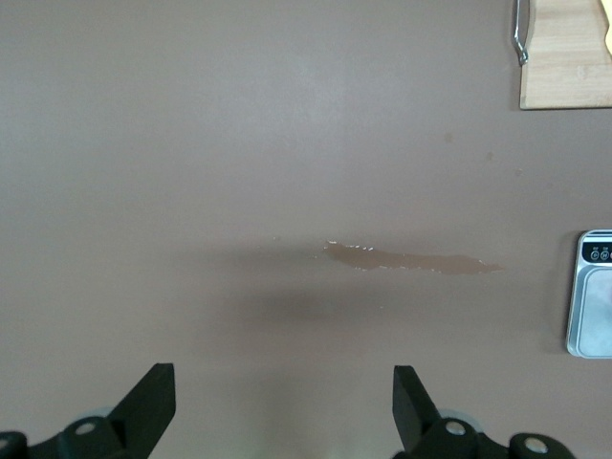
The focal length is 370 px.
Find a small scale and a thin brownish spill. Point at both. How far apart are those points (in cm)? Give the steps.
Small scale: at (589, 325), depth ≈ 55.5 cm
Thin brownish spill: at (360, 257), depth ≈ 57.6 cm
Offset across the image ≈ 36.0 cm
Depth offset = 57.6 - 55.5 = 2.1 cm
Distance = sqrt(offset across the image^2 + depth offset^2) = sqrt(36.0^2 + 2.1^2) = 36.1 cm
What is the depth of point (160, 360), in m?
0.615
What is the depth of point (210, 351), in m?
0.610
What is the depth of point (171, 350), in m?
0.611
